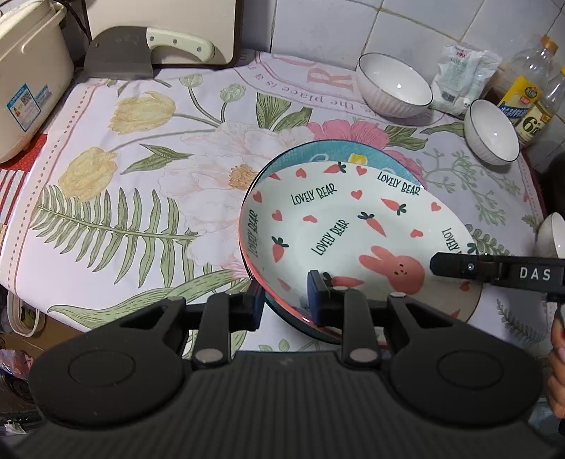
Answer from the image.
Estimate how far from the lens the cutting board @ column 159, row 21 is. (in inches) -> Roughly 10.6 in from the viewpoint.
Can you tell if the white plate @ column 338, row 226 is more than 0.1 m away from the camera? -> Yes
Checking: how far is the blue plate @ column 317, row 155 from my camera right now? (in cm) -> 25.7 cm, roughly.
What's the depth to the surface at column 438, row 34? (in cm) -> Depth: 28.7 cm.
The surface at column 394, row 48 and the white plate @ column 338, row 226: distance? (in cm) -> About 34.0 cm apart.
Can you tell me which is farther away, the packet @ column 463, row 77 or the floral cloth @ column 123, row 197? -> The packet is deeper.
